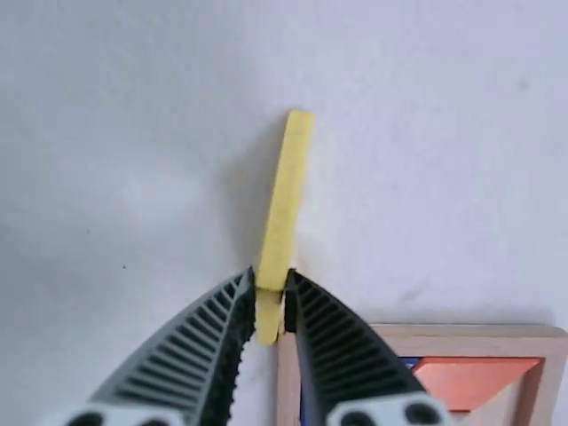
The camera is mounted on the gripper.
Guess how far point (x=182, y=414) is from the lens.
~7.6 centimetres.
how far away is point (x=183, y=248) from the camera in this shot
~15.4 centimetres.
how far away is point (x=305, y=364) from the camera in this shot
~9.3 centimetres.
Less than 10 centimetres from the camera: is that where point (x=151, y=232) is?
No.
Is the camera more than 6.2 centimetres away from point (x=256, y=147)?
Yes.
